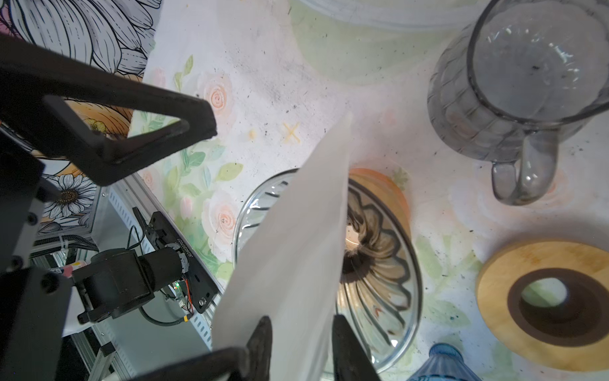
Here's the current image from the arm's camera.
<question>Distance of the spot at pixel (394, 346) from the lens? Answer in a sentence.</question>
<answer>The spot at pixel (394, 346) has a depth from the camera of 10.6cm.</answer>
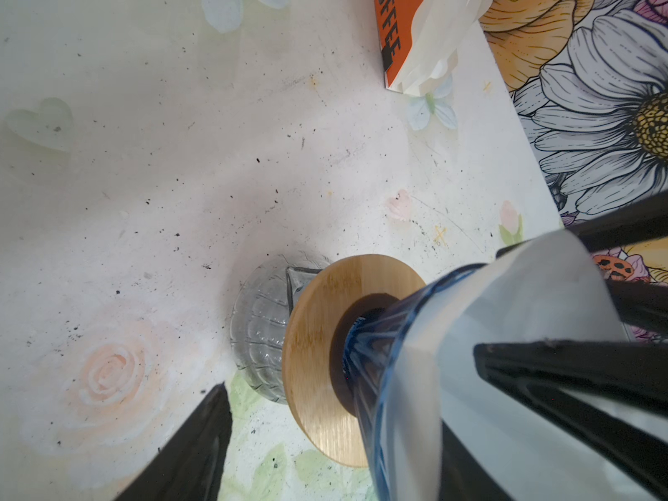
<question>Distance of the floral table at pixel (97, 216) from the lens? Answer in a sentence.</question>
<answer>The floral table at pixel (97, 216) has a depth from the camera of 17.9cm.</answer>
